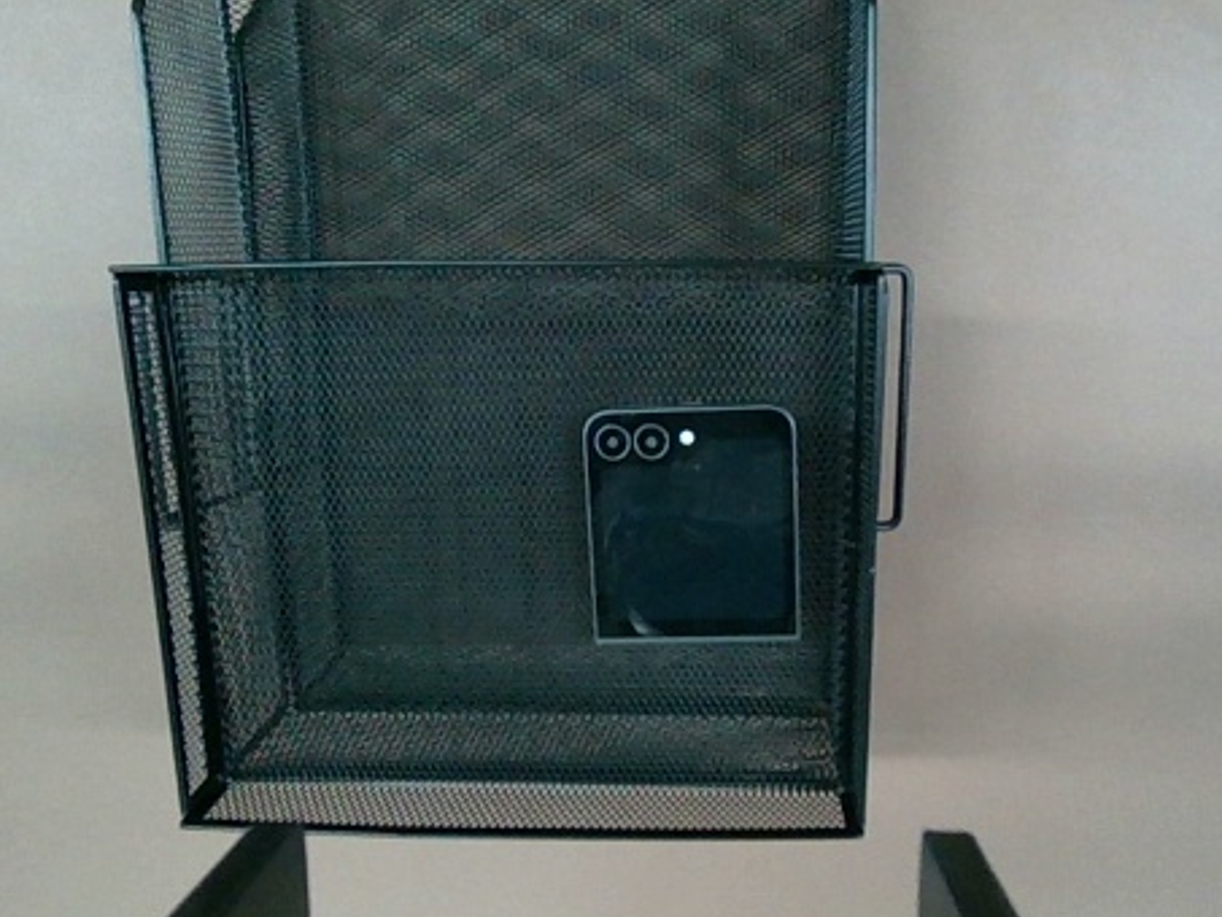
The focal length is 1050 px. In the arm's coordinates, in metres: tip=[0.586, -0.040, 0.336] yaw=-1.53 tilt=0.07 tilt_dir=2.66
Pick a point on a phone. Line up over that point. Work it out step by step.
Phone: pixel (689, 486)
Going straight down, the gripper lands at: (676, 546)
Offset right in the image ≈ 0.005 m
Offset up in the image ≈ 0.021 m
Image right, in the arm's axes = (cos(yaw), sin(yaw)) = (cos(-1.53), sin(-1.53)) = (0.041, -0.999)
Image up, in the arm's axes = (-sin(yaw), cos(yaw)) = (0.999, 0.041)
Move = offset right × image right + offset up × image up = 0.005 × (0.041, -0.999) + 0.021 × (0.999, 0.041) = (0.021, -0.004) m
Goal = tip + move = (0.586, -0.040) + (0.021, -0.004) = (0.607, -0.044) m
Distance to move = √(0.021² + (-0.004)²) = 0.021 m
Lined up already (within 0.02 m)? 0.021 ≥ 0.02, so no
